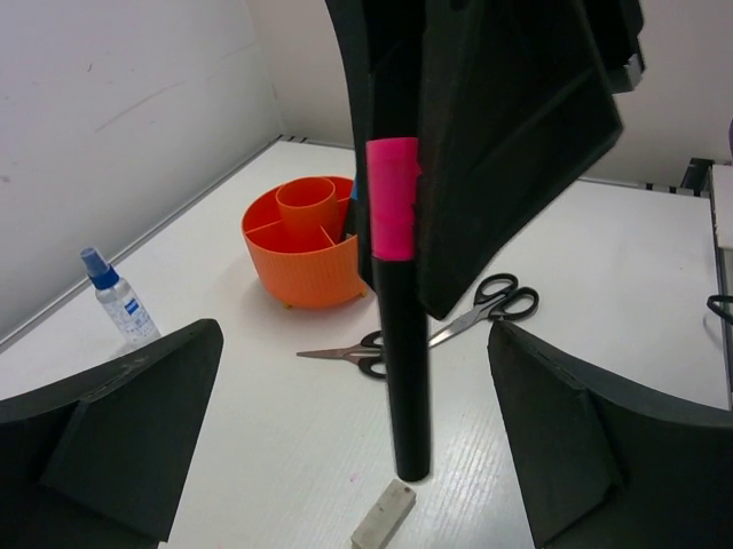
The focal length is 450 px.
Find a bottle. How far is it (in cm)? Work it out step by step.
Position in the image: (116, 294)
Edge pixels: (103, 306), (129, 287)
Size in the image = √((129 - 103)² + (306 - 287)²) = 32 px
Physical size ≈ 2.9 cm
Depth = focal length × physical size / size in the image = 450 × 2.9 / 32 = 40.8 cm
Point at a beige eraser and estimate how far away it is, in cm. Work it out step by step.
Position in the image: (393, 506)
Edge pixels: (370, 510), (397, 528)
Size in the image = √((397 - 370)² + (528 - 510)²) = 32 px
Physical size ≈ 2.2 cm
Depth = focal length × physical size / size in the image = 450 × 2.2 / 32 = 30.9 cm
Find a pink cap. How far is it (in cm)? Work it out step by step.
Position in the image: (393, 168)
Edge pixels: (391, 139), (399, 260)
Size in the image = √((399 - 391)² + (260 - 139)²) = 121 px
Physical size ≈ 3.2 cm
Depth = focal length × physical size / size in the image = 450 × 3.2 / 121 = 11.9 cm
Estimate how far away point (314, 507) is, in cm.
34.1
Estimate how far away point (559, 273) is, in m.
0.51
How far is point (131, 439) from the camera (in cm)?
9.6
